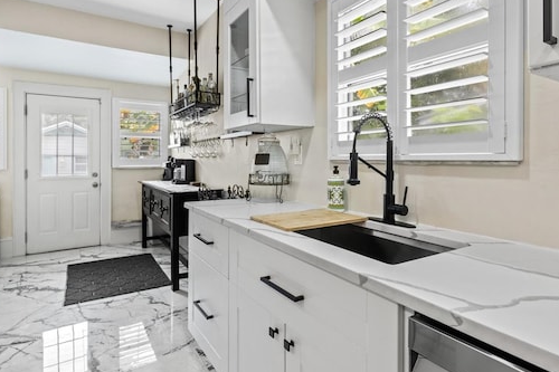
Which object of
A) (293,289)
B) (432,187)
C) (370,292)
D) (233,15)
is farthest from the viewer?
(233,15)

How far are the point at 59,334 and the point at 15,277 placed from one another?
1.61 metres

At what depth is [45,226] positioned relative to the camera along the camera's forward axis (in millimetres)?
4204

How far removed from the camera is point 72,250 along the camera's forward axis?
14.1ft

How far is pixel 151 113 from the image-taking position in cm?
481

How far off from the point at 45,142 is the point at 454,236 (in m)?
4.77

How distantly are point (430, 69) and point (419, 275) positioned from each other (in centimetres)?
90

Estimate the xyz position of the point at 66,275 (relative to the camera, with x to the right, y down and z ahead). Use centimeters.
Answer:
(-219, 91, 336)

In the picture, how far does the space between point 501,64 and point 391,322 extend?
0.95 meters

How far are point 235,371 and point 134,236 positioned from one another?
12.2 ft

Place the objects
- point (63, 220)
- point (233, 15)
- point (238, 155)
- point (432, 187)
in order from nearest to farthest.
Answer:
1. point (432, 187)
2. point (233, 15)
3. point (238, 155)
4. point (63, 220)

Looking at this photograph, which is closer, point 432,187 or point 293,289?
point 293,289

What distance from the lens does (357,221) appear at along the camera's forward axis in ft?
5.01

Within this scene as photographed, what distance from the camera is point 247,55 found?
78.8 inches

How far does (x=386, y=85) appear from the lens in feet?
5.01

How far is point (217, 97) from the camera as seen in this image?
3.13m

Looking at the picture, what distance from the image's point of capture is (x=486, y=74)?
3.82 ft

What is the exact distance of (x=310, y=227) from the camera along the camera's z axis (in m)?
1.40

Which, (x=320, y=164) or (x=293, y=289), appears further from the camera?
(x=320, y=164)

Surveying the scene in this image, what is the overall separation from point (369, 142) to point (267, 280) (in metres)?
0.85

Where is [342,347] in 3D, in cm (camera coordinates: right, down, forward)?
(17, 44, 92)

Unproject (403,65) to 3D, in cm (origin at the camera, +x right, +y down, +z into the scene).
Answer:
(54, -53, 143)

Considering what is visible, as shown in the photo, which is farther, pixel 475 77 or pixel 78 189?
pixel 78 189
